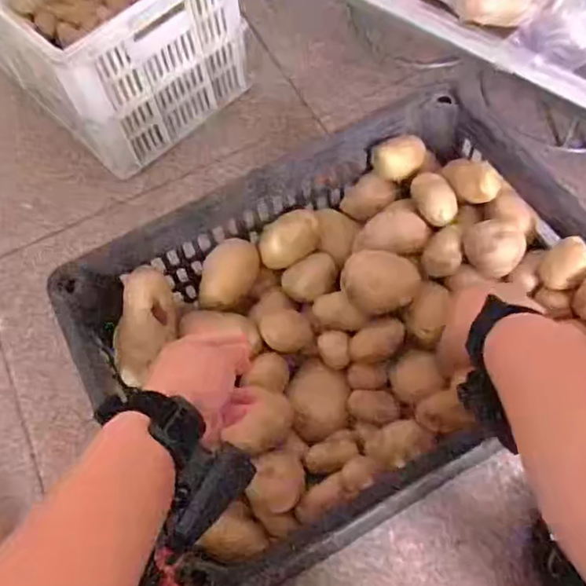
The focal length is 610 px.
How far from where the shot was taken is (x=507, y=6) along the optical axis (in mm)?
677

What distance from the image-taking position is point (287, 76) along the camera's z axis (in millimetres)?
1074

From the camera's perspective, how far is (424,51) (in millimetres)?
1031

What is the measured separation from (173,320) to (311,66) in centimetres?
64.0

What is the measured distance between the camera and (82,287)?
59.3 cm

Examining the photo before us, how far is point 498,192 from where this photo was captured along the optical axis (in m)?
0.629

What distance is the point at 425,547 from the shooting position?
73.1 cm

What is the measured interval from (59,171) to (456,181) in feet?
2.230

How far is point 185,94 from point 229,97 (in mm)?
97

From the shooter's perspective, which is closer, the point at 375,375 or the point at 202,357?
the point at 202,357

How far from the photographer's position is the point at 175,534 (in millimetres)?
371

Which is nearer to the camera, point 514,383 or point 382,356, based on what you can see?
point 514,383

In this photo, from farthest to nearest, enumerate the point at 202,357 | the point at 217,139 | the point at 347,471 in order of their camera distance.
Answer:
the point at 217,139, the point at 347,471, the point at 202,357

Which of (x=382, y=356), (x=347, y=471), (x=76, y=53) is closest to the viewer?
(x=347, y=471)

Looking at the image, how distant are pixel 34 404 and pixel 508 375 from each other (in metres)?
0.704

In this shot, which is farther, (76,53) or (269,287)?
(76,53)

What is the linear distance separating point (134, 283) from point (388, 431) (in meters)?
0.291

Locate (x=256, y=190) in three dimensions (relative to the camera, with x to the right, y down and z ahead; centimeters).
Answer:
(-3.8, -10.8, 63.6)

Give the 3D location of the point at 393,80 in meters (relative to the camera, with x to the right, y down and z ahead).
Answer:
(0.171, -0.362, 1.031)

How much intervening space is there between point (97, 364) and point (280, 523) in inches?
8.93

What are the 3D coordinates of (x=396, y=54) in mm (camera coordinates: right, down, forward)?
(179, -413, 1048)

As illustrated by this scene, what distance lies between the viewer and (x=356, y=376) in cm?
62.1

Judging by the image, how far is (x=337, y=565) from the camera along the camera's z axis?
73.4 centimetres
